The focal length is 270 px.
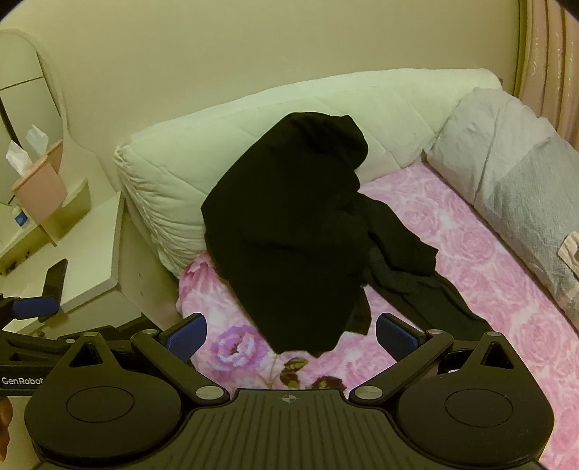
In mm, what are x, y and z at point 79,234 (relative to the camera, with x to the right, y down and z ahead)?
(-481, -54, 518)

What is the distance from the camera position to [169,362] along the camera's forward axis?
0.07m

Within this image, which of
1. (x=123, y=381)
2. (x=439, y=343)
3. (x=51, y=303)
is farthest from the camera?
(x=51, y=303)

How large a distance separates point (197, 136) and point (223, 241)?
215mm

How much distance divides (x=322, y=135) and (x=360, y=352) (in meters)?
0.40

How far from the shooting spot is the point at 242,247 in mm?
489

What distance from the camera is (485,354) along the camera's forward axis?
0.07 m

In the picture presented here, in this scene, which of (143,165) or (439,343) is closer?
(439,343)

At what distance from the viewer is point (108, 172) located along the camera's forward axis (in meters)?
0.52

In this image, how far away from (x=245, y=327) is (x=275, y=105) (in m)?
0.45

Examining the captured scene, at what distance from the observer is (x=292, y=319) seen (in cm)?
44.7

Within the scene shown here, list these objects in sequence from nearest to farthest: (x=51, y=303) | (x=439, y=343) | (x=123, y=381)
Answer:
(x=123, y=381), (x=439, y=343), (x=51, y=303)

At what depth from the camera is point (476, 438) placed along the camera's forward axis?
0.04 m

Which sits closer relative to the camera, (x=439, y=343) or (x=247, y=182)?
(x=439, y=343)

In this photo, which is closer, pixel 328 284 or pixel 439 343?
pixel 439 343

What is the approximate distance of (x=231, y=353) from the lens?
1.449 feet

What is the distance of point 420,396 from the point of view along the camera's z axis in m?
0.05

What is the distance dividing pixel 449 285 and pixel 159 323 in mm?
614

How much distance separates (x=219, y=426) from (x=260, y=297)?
0.42m

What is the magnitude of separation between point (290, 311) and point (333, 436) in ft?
1.35

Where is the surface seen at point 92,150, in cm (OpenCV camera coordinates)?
(-42.2, -23.9, 47.0)

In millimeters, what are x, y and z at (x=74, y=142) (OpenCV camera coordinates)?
(-461, -254, 437)

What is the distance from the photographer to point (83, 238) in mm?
504
